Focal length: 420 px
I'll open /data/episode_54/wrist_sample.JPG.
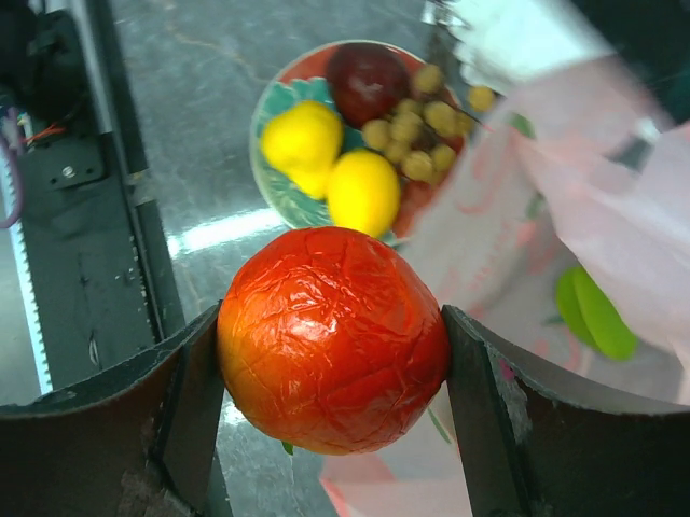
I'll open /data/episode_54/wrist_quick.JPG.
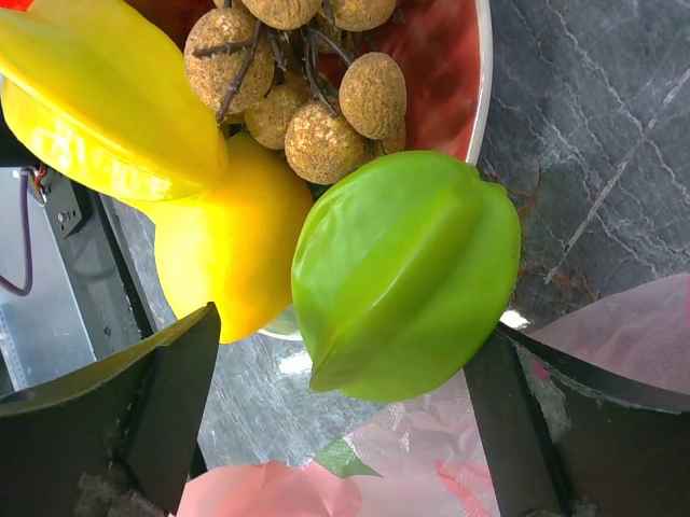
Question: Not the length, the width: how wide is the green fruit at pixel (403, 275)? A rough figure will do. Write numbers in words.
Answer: Sixty-four millimetres.

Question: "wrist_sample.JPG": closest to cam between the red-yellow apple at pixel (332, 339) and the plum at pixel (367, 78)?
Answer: The red-yellow apple.

